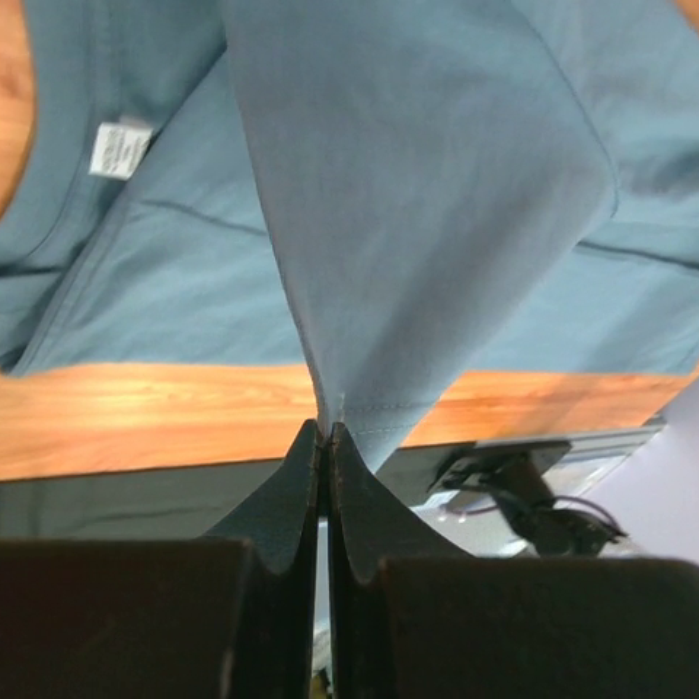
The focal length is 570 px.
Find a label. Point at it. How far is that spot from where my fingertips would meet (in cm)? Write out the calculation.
Where the fingertips would meet: pixel (324, 432), depth ≈ 14.9 cm
Label: pixel (120, 149), depth ≈ 22.4 cm
Ahead = object depth − fingertip depth = 22.4 − 14.9 = 7.5 cm
Right of the fingertips ≈ -8.2 cm
Down from the fingertips ≈ -10.2 cm
Total distance = √(ahead² + right² + down²) = √(7.5² + (-8.2)² + (-10.2)²) = 15.1 cm
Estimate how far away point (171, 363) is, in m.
0.333
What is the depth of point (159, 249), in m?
0.266
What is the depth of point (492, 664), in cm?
2.9
